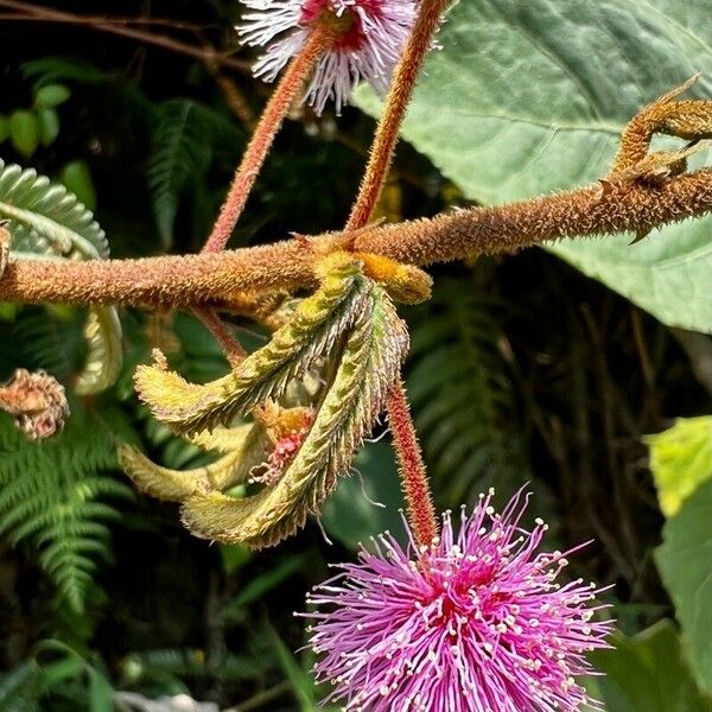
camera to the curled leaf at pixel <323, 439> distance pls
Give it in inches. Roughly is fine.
5 inches.
